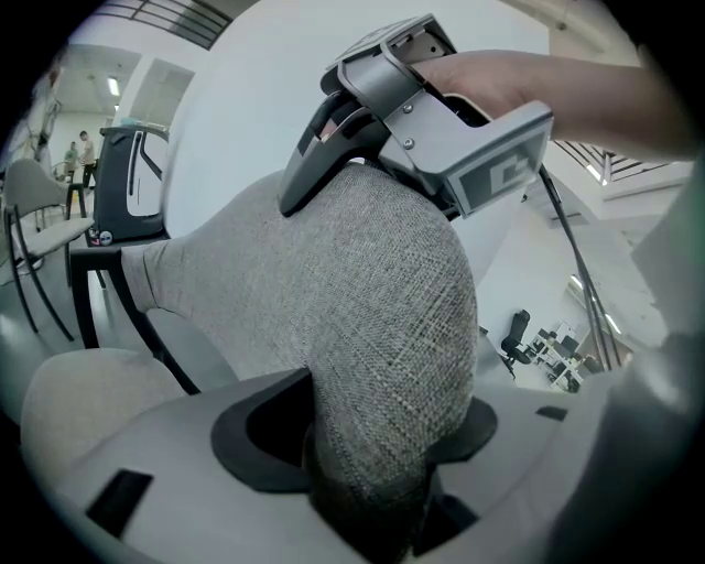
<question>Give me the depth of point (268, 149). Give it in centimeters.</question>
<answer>It's 46.9 cm away.</answer>
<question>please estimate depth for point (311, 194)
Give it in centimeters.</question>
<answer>About 12.2 cm from the camera.</answer>
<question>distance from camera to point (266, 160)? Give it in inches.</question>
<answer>About 18.9 in.</answer>
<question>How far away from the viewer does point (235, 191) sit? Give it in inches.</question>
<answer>I'd estimate 22.4 in.</answer>
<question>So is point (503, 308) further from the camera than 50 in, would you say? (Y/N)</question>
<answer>Y</answer>
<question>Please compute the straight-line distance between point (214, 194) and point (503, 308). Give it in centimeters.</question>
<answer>About 342.9 cm, straight-line.</answer>
